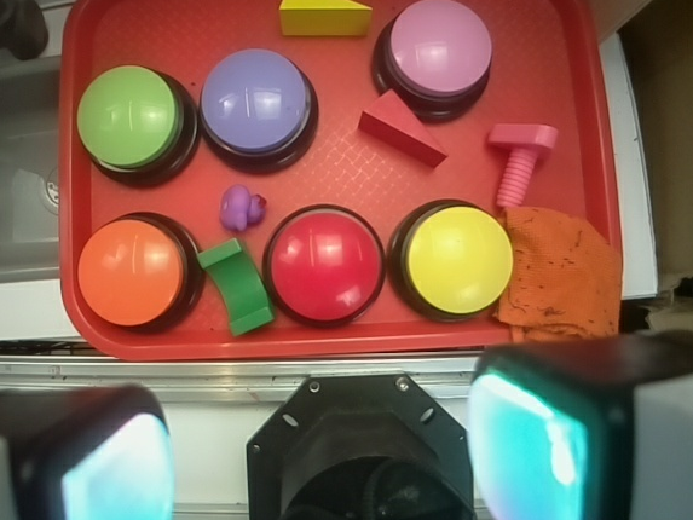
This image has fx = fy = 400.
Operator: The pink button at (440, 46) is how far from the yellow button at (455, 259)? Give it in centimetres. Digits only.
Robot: 15.2
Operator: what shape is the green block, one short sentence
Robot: It's a short curved piece, like a shallow arch with squared ends.
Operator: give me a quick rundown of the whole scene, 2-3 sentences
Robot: A red tray holds six domed buttons in green, blue-violet, pink, orange, red and yellow, along with a few loose toy-like pieces such as a yellow block, a red wedge, a green curved block, a pink bolt and a small purple figure. An orange cloth lies in the tray's lower right corner. The gripper's two fingers show at the bottom of the frame, and nothing is held between them.
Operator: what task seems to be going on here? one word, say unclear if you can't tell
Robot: Unclear
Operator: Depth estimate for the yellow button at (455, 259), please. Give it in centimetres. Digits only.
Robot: 28.3
